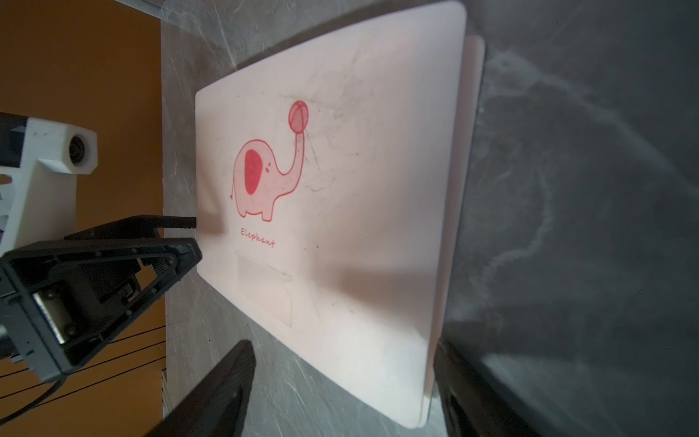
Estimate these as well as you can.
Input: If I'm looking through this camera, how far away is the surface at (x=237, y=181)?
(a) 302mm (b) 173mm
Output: b
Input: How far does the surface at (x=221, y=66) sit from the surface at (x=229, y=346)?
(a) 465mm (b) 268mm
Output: b
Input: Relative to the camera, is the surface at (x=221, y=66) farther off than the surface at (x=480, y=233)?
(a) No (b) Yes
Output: b
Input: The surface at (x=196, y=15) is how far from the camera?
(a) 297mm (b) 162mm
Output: a
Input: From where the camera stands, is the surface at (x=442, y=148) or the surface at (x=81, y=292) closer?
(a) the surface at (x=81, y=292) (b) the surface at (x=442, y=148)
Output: b
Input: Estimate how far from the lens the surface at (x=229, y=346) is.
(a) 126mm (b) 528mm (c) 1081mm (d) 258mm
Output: d
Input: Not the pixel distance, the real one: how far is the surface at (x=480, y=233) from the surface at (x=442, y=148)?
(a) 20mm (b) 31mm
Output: b
